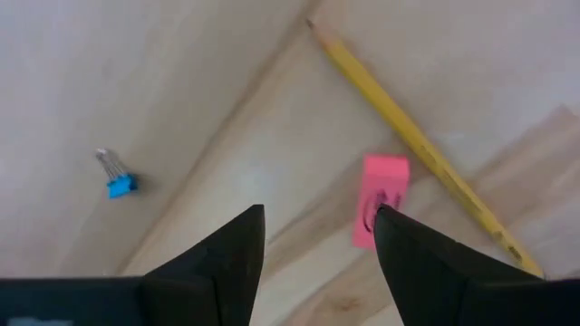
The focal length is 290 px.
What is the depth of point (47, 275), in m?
0.208
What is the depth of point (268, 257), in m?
0.178
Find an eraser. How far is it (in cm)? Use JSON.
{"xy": [385, 173], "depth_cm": 13.9}
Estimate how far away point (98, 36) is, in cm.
12.6
